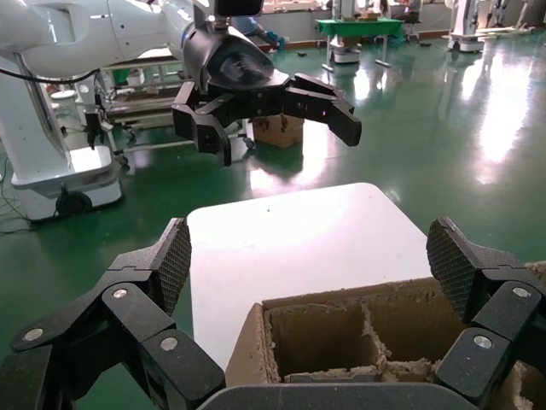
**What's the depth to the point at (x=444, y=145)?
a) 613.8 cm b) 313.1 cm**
b) 313.1 cm

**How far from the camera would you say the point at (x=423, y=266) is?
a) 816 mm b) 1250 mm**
a) 816 mm

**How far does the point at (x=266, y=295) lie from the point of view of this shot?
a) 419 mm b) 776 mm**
b) 776 mm

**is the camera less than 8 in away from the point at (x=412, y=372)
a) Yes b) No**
b) No

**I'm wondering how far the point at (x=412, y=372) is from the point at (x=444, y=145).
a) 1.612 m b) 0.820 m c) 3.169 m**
c) 3.169 m

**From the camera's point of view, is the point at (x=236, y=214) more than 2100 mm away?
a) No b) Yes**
a) No

